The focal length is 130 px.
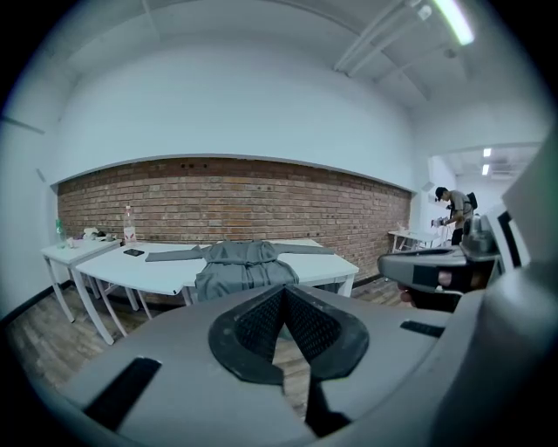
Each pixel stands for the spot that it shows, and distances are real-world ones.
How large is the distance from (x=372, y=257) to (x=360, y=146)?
1.435 metres

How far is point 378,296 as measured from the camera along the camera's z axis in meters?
1.314

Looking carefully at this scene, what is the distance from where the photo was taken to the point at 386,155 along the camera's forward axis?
128.8 cm

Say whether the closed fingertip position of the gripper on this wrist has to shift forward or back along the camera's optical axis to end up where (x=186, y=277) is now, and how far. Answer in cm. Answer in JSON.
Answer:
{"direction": "forward", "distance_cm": 34.6}

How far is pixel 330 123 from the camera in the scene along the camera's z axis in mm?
1027

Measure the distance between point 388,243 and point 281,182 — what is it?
183.3cm

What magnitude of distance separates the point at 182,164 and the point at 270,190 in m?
0.776

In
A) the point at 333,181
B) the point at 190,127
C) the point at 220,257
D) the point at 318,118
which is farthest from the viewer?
the point at 333,181

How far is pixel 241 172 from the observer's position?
3.333ft

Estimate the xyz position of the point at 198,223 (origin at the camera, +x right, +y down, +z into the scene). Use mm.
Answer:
(-680, 15, 965)

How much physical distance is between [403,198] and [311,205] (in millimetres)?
1788

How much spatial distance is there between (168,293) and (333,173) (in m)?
1.504

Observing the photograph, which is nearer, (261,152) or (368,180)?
(261,152)

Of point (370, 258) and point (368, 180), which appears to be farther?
point (370, 258)

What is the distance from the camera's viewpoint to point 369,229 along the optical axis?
1.488 m

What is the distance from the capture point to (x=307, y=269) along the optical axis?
1.962 ft

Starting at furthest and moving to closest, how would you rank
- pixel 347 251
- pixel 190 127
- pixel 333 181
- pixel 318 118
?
1. pixel 347 251
2. pixel 333 181
3. pixel 318 118
4. pixel 190 127

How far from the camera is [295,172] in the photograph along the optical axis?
113.8cm

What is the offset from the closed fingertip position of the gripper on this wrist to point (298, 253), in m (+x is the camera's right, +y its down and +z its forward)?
(0.097, 0.143, 0.692)

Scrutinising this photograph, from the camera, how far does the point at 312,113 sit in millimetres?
967

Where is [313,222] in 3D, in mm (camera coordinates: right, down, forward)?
(306, 0, 1246)

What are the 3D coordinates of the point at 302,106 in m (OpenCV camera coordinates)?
(0.179, -1.020, 0.935)

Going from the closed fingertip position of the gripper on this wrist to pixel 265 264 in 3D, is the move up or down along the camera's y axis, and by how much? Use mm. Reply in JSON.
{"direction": "down", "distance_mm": 148}

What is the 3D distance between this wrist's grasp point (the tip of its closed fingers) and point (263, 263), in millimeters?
530

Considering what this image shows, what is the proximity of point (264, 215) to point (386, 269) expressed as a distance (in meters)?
1.025

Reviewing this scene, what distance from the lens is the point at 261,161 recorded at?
3.438ft

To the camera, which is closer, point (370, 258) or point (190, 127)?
point (190, 127)
